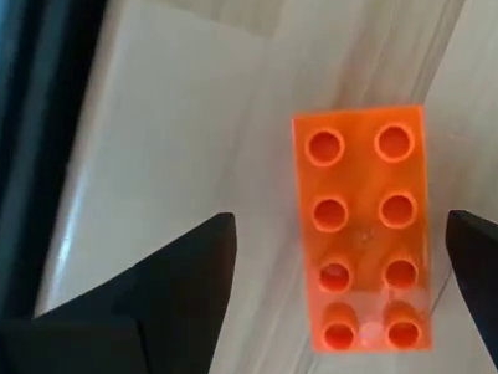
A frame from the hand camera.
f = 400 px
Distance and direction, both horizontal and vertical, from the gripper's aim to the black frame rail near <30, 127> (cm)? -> left 10, up 2
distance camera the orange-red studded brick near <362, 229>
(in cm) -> 10
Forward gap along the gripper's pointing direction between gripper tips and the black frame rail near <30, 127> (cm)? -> 2
